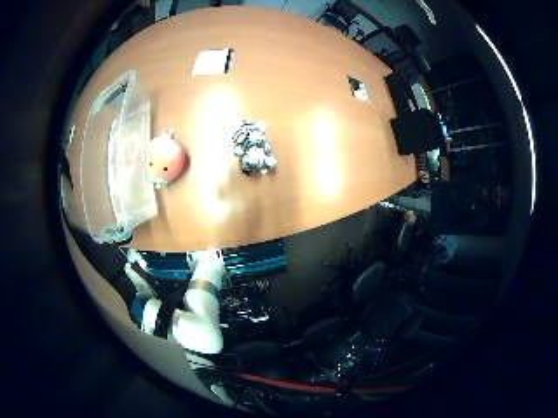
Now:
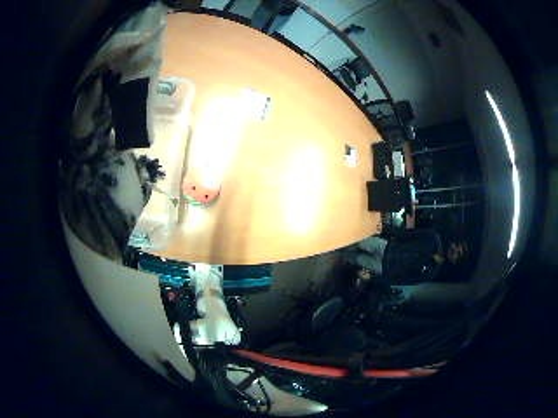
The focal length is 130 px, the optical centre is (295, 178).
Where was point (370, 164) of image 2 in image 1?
[388, 99]
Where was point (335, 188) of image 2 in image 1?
[350, 129]
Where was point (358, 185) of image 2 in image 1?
[379, 125]
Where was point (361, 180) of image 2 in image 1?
[382, 118]
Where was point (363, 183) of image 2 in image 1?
[385, 122]
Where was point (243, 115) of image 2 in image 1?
[203, 76]
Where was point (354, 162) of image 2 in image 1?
[368, 99]
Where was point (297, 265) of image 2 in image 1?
[331, 232]
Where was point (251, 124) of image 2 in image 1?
[214, 80]
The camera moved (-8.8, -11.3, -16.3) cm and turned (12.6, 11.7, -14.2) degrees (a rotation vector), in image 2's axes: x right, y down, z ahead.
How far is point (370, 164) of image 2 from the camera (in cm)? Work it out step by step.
In image 1: (388, 99)
Lens distortion: too large to triangulate
Depth by eye ≈ 122.2 cm
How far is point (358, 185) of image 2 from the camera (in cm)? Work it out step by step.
In image 1: (379, 125)
Lens distortion: too large to triangulate
Depth by eye ≈ 101.6 cm
